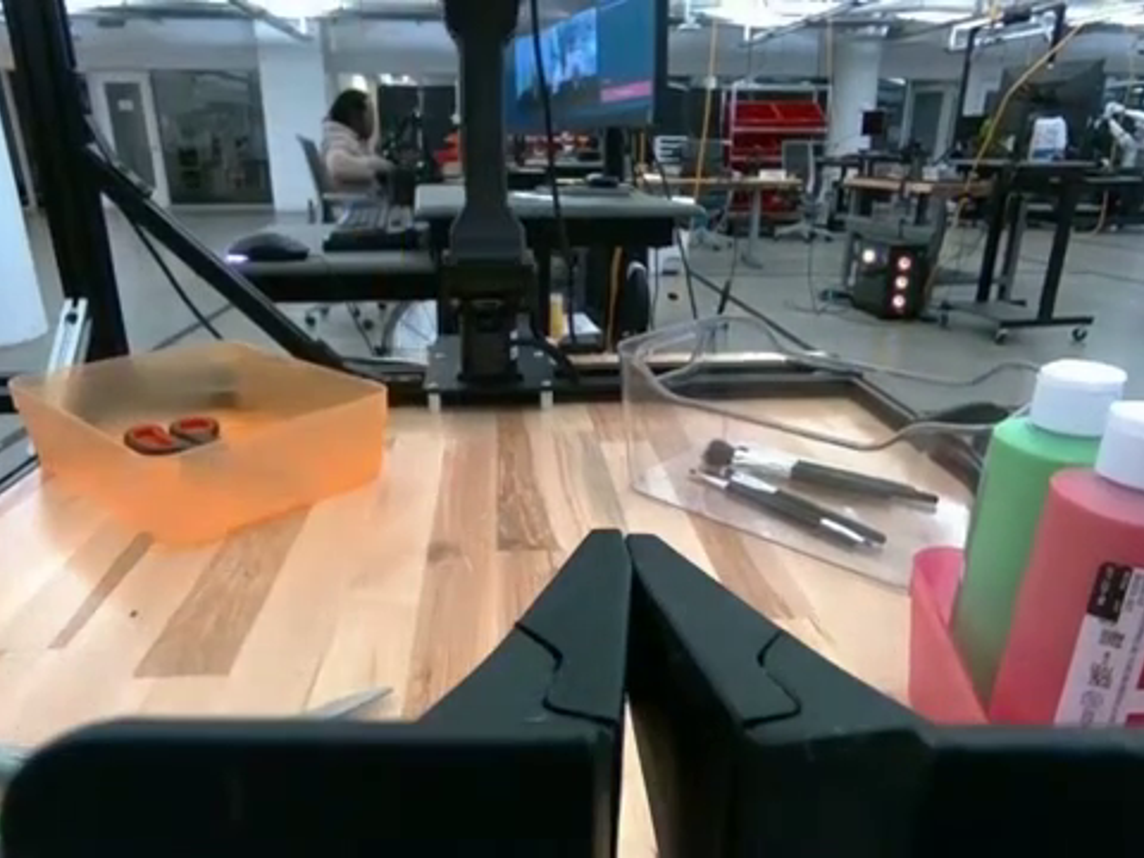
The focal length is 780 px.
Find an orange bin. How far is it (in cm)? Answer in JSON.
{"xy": [327, 420], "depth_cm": 53.8}
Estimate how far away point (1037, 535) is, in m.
0.265
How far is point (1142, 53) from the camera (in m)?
4.370
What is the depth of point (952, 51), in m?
4.338
